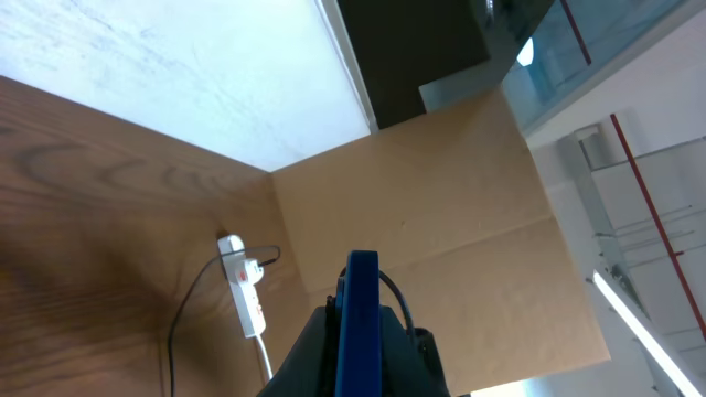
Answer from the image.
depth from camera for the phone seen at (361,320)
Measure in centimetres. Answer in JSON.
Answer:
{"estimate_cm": 7.5}
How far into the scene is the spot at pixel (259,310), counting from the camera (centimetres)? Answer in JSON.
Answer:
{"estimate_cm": 75.1}
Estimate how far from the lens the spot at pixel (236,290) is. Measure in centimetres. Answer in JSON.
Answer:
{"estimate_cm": 71.4}
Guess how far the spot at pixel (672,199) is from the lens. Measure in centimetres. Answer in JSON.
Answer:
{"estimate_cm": 274.9}
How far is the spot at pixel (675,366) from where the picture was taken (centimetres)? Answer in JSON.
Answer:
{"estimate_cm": 241.5}
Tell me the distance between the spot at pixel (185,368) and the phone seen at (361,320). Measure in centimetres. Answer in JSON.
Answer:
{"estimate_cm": 56.2}
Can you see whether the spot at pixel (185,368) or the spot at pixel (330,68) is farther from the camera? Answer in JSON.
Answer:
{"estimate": "spot at pixel (330,68)"}
